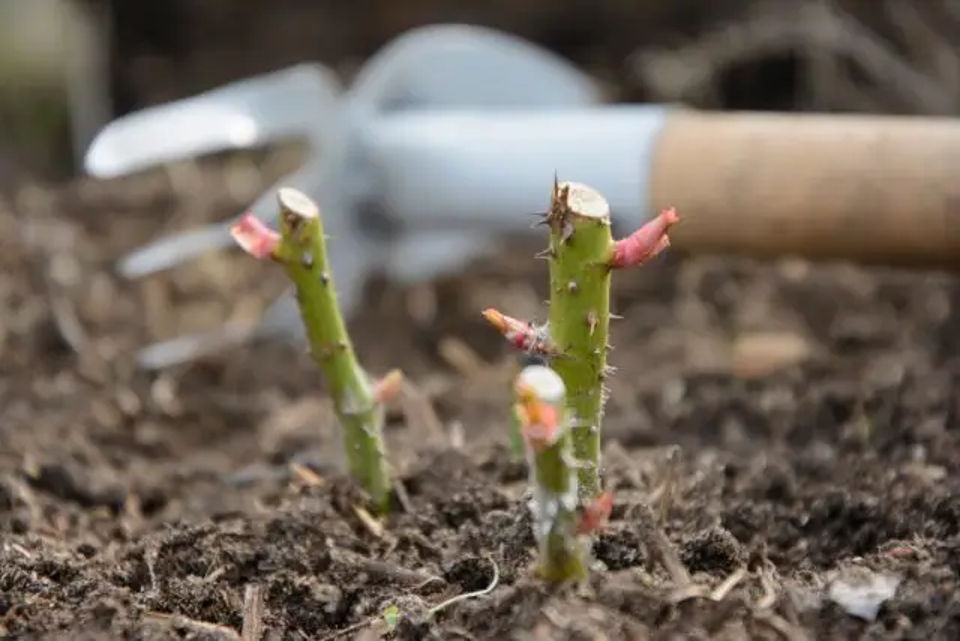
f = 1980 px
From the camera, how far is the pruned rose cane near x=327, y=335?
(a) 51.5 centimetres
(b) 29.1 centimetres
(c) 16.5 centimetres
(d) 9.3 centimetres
a
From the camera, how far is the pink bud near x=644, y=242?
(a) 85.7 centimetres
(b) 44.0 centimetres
b
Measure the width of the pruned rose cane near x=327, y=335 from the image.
1.0 centimetres.
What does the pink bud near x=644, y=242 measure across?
0.7 centimetres.
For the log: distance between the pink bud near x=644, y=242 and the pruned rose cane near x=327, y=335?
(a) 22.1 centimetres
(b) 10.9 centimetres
b
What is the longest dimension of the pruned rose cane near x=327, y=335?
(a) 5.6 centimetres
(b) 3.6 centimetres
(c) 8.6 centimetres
c
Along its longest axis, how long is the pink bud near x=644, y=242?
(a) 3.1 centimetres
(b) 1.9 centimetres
b
